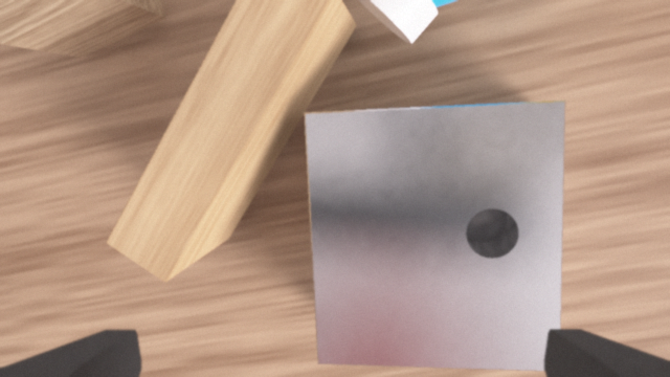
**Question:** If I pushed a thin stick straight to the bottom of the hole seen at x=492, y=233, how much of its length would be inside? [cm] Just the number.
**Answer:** 2.1

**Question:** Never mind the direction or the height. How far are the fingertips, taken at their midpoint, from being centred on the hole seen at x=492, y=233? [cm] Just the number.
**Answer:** 4.3

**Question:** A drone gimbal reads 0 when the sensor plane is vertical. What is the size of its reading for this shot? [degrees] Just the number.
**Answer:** 78

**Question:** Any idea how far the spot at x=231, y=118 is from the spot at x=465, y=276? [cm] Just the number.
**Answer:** 9.3

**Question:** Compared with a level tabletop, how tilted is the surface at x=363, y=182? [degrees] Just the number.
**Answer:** 0

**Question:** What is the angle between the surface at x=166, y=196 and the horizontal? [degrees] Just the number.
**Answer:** 0

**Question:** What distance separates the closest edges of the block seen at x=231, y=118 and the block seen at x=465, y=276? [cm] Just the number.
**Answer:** 0.8

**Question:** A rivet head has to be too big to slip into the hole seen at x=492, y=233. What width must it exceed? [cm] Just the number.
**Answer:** 1.7

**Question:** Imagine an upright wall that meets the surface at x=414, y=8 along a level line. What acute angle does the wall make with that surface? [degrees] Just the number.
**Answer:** 51

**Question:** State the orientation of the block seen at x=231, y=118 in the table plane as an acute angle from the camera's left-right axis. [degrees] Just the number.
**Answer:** 58

